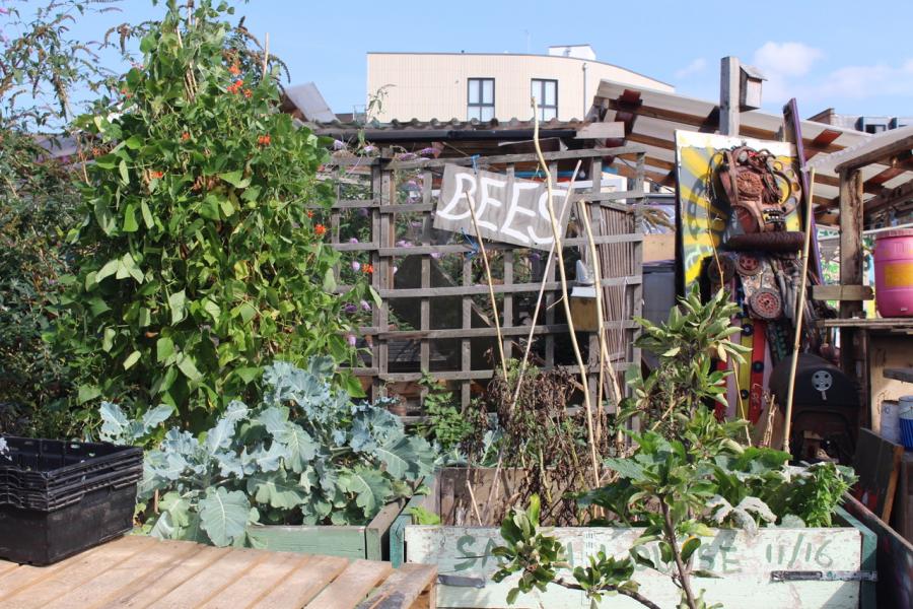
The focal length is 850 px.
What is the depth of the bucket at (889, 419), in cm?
369.5
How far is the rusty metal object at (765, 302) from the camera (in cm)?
554.7
